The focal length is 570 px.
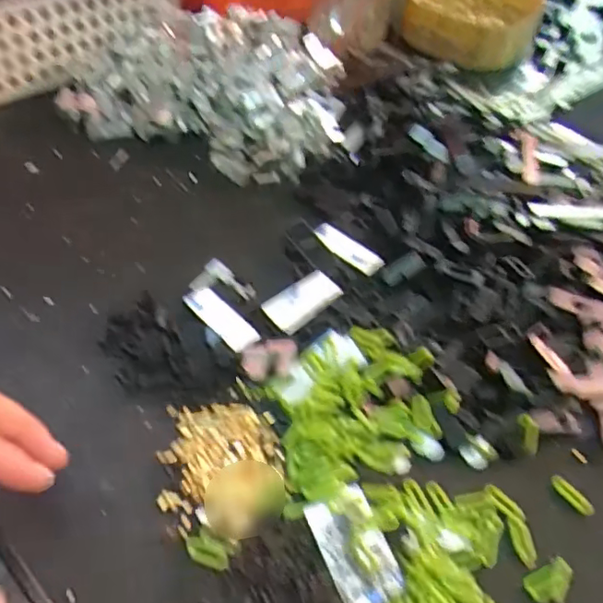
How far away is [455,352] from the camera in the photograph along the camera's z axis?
0.353 m

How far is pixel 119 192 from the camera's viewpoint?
457 mm

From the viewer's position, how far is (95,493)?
11.67 inches

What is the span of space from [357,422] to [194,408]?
0.093 meters

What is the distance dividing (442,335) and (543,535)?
0.413 feet

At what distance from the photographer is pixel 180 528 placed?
0.286 meters

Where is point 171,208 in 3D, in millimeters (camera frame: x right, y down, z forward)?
(-102, -72, 448)

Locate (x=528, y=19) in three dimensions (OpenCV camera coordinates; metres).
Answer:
(0.250, -0.310, 0.632)

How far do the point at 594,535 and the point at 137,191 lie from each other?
0.386 metres

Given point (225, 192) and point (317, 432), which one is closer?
point (317, 432)

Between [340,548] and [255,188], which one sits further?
[255,188]

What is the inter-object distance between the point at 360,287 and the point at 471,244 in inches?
3.41

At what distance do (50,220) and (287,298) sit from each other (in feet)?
0.636

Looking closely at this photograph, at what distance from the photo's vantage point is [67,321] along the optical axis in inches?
14.58

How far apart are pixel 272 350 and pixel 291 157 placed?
7.49 inches

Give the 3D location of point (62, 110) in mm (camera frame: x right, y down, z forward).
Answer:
(-201, -161, 482)

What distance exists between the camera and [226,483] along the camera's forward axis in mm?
299

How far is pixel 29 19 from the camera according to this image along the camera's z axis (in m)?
0.475

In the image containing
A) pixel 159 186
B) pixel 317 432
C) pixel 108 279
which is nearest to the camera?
pixel 317 432

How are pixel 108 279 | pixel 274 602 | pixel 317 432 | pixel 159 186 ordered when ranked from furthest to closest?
pixel 159 186, pixel 108 279, pixel 317 432, pixel 274 602

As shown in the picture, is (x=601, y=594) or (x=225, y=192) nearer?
(x=601, y=594)

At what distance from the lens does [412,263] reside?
15.62 inches

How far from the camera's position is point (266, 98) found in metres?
0.471
